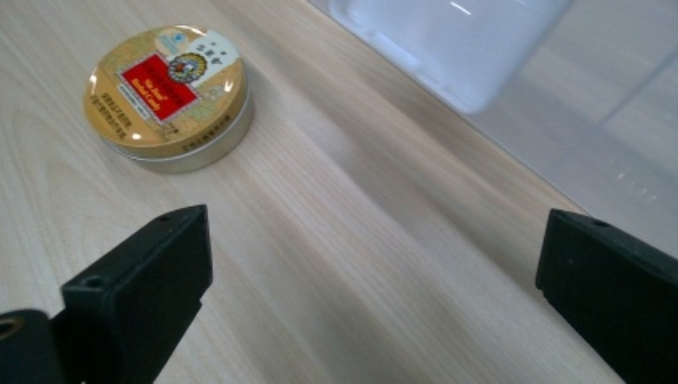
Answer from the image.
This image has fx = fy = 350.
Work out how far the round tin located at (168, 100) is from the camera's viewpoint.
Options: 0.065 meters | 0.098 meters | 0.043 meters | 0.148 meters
0.148 meters

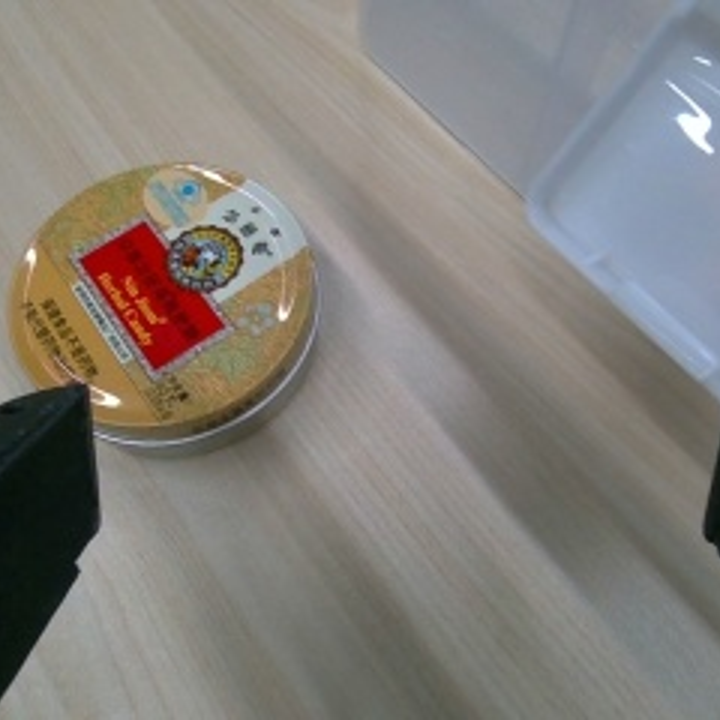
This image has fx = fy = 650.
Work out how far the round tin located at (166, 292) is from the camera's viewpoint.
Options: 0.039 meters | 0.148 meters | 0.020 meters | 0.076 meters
0.148 meters

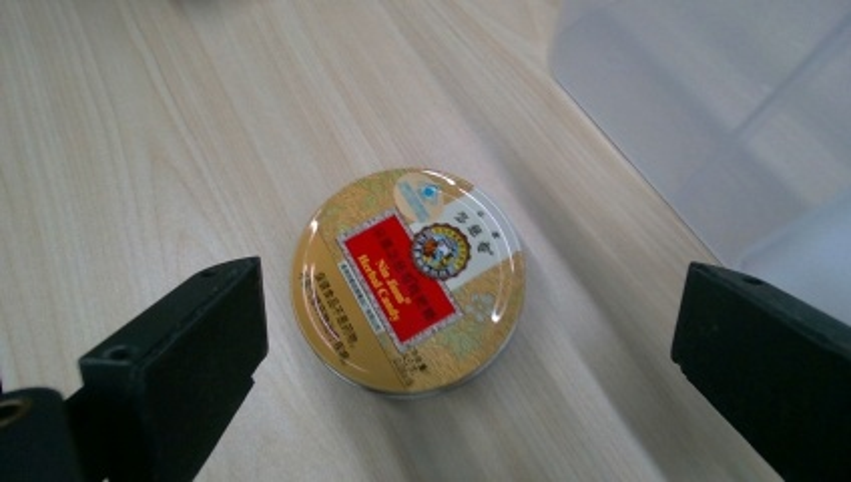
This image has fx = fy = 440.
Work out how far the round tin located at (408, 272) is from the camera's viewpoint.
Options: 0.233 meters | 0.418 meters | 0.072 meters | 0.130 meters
0.130 meters

